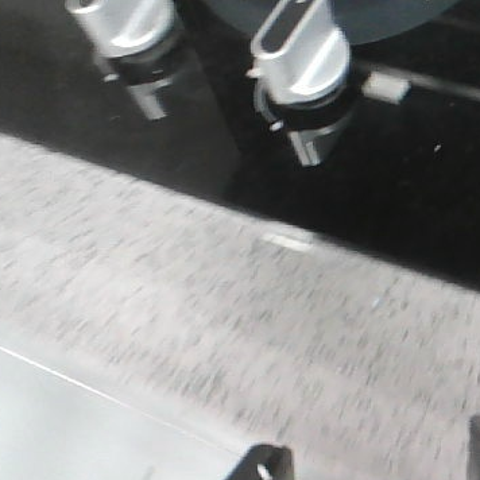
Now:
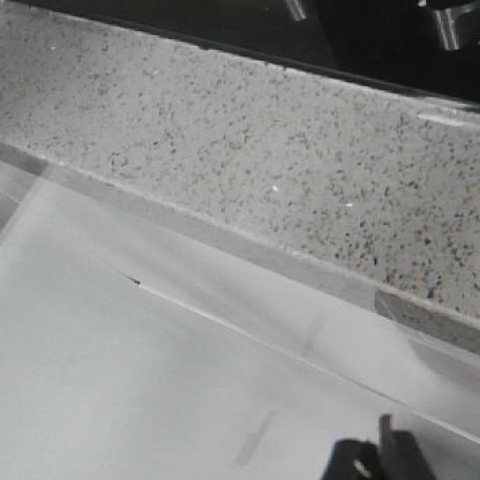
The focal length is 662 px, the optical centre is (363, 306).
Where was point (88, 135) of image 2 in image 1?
out of view
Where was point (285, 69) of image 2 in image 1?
[133, 182]
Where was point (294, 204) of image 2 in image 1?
[141, 330]
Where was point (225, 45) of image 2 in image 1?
[70, 151]
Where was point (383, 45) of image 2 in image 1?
[238, 165]
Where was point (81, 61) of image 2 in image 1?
out of view
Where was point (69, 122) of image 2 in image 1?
out of view
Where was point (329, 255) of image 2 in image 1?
[175, 391]
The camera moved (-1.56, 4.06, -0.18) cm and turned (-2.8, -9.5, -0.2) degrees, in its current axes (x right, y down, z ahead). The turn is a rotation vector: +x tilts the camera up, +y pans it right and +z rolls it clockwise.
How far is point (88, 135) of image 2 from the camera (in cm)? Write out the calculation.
Same point in image 1: out of view, so can't triangulate
Estimated depth ≈ 34.2 cm
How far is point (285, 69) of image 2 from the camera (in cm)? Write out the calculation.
Same point in image 1: (133, 182)
Lens distortion: small
Without the rotation = (133, 182) rotated by (2.8, 9.5, 0.2) degrees = (249, 153)
Disparity in y = 153 - 69 = 84 px
Pixels from centre = 153 - 306 = -153 px
Depth = (focal length * move down - pixels from centre * move ahead) / disparity = (662 * 4.06 - (-153) * (-0.18)) / 84 = (2687.72 - 27.54) / 84 = 2660.18 / 84 = 31.7 cm
